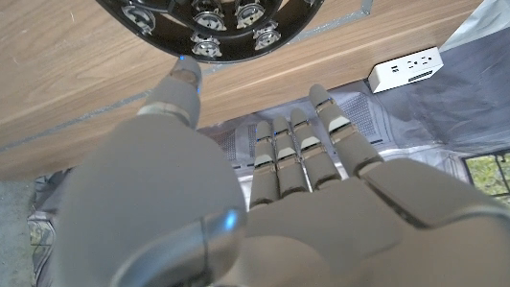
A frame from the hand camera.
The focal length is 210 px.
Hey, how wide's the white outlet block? Looks like 6.5 centimeters.
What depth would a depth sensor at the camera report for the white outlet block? 50.8 centimeters from the camera.
